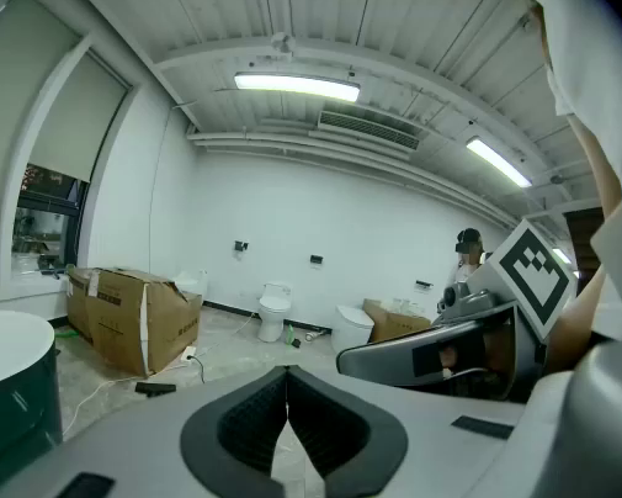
Q: Find the depth of the spot at (x=203, y=109). Reply in plain English.
A: The distance from the camera to the spot at (x=203, y=109) is 2.17 m.
Q: camera to the spot at (x=182, y=186) distance pls
Reply in plain English.
A: Along the camera's viewing axis, the spot at (x=182, y=186) is 2.46 m out.
Q: Could you estimate how far the spot at (x=243, y=205) is from the camera? Reply in plain English.
A: The camera is separated from the spot at (x=243, y=205) by 2.69 m.
